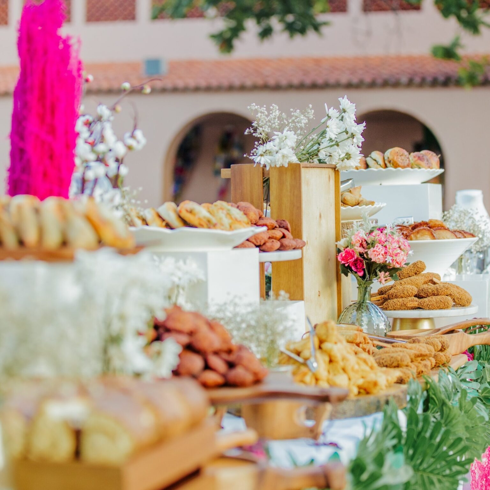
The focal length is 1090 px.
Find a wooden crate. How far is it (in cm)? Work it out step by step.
Pixel: (307, 223)
Edges: (280, 167), (332, 319)
Size in the image = sqrt((332 - 280)^2 + (319 - 167)^2) = 161 px
Physical size ≈ 48.4 cm
Distance = focal length * physical size / size in the image = 1090 * 48.4 / 161 = 327.7 cm
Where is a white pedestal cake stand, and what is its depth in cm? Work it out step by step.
Pixel: (425, 316)
Edges: (388, 317), (478, 309)
Size in the image = sqrt((478 - 388)^2 + (317 - 309)^2) = 90 px
Physical size ≈ 28.7 cm
Distance = focal length * physical size / size in the image = 1090 * 28.7 / 90 = 347.6 cm
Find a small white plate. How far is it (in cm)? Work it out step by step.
Pixel: (191, 238)
Edges: (135, 239), (266, 228)
Size in the image = sqrt((266 - 135)^2 + (239 - 228)^2) = 131 px
Physical size ≈ 29.5 cm
Distance = focal length * physical size / size in the image = 1090 * 29.5 / 131 = 245.5 cm
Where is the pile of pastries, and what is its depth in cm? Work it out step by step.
Pixel: (192, 216)
Edges: (129, 215), (248, 218)
Size in the image = sqrt((248 - 129)^2 + (218 - 215)^2) = 119 px
Physical size ≈ 27.4 cm
Distance = focal length * physical size / size in the image = 1090 * 27.4 / 119 = 251.0 cm
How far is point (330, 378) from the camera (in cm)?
229.5
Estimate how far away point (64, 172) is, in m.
2.253
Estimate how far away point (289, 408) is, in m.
2.113
